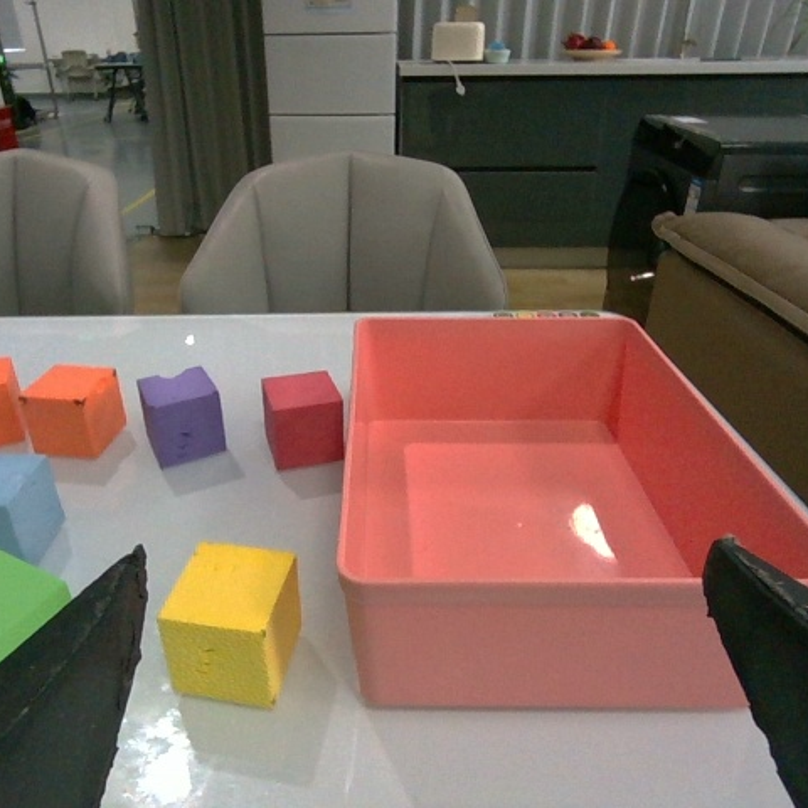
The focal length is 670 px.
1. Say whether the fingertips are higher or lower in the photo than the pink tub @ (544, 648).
The fingertips are higher in the photo.
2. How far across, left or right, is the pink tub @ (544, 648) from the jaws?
That's 94 mm to the right.
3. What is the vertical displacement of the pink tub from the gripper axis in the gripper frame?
Shift 203 mm down to line up.
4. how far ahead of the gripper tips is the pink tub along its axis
Something like 157 mm.
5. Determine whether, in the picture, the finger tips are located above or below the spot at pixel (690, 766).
The finger tips appear above the spot at pixel (690, 766) in the picture.
